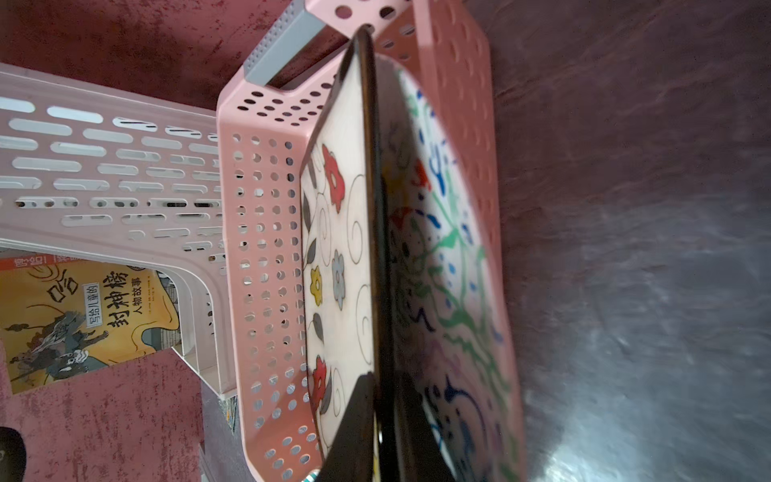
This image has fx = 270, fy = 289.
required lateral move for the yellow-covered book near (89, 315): Left.
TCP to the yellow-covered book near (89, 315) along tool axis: 194 millimetres.
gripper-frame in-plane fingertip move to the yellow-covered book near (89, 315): Left: 366 millimetres, then down: 146 millimetres.
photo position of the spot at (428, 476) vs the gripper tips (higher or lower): Lower.
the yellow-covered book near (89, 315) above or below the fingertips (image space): Above.
